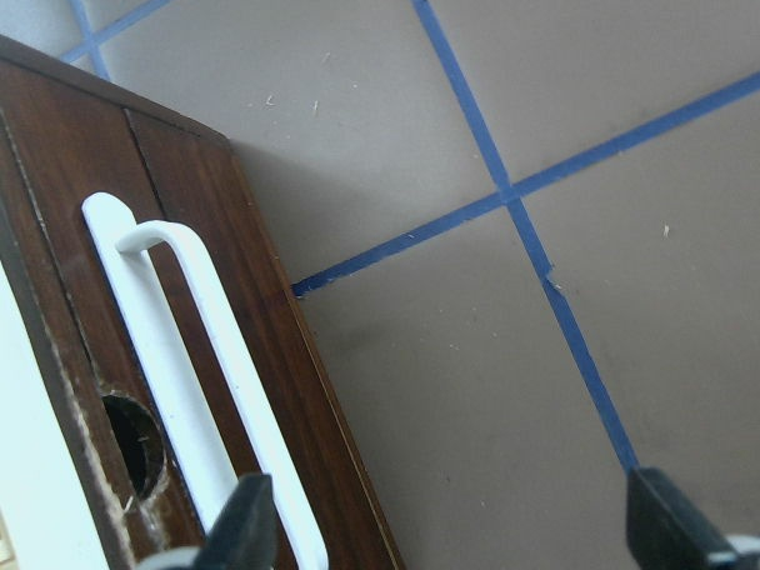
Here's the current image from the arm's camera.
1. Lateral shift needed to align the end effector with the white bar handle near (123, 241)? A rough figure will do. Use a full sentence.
Laterally, the white bar handle near (123, 241) lies away from the gripper tips by 13 cm left.
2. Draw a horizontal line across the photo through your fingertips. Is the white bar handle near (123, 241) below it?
No.
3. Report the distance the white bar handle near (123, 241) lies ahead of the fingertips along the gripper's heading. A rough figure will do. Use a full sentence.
The remaining forward travel before the fingers are even with the white bar handle near (123, 241) is 8 cm.
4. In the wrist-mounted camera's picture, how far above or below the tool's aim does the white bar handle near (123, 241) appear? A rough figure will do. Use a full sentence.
The up/down move of the end effector in its own frame that lines it up with the white bar handle near (123, 241) is 6 cm up.
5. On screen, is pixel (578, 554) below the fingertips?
Yes.
